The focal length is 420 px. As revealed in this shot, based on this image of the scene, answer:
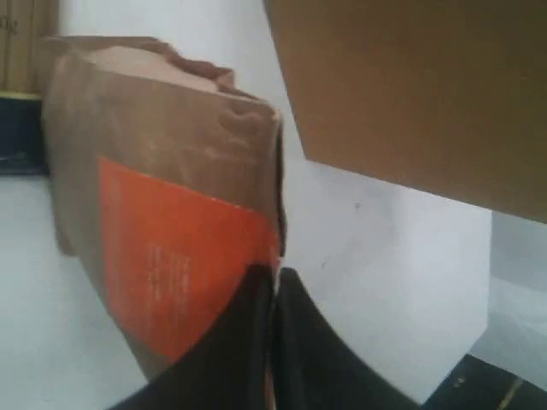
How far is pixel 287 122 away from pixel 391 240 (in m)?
0.217

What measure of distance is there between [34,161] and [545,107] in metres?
0.248

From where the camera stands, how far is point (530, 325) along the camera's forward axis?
75.6cm

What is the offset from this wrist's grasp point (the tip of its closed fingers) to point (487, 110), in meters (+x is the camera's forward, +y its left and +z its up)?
(0.094, -0.109, 0.070)

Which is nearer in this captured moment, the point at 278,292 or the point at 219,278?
the point at 278,292

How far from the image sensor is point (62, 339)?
0.858ft

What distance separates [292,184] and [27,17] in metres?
0.220

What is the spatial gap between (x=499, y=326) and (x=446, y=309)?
27.5cm

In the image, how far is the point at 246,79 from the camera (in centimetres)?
30.4

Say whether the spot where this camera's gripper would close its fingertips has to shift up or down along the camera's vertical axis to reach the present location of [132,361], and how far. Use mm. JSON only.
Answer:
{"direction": "down", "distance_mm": 90}

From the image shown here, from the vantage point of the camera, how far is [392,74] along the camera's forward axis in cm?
24.6

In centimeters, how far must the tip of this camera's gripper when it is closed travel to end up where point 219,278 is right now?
1.8

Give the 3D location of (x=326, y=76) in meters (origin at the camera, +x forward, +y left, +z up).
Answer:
(0.288, -0.037, 0.076)

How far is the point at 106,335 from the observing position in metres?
0.280

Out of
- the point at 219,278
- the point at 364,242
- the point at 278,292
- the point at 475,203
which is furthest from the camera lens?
the point at 364,242

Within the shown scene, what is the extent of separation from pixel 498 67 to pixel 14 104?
22.8cm

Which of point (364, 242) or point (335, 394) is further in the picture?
point (364, 242)

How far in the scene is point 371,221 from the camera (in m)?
0.445

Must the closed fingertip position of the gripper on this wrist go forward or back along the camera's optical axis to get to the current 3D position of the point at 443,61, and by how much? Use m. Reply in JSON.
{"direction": "forward", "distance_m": 0.097}

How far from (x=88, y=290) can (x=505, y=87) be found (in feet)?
0.849

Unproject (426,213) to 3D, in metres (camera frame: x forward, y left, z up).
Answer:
(0.515, -0.187, -0.033)

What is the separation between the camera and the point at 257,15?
0.977 ft

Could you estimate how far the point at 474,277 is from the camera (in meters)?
0.649

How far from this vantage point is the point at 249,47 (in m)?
0.300

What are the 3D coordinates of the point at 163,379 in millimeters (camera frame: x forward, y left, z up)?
(65, 17, -30)

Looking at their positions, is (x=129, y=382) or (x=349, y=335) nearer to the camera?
(x=129, y=382)

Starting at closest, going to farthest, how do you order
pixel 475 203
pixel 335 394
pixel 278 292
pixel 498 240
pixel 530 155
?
1. pixel 335 394
2. pixel 278 292
3. pixel 530 155
4. pixel 475 203
5. pixel 498 240
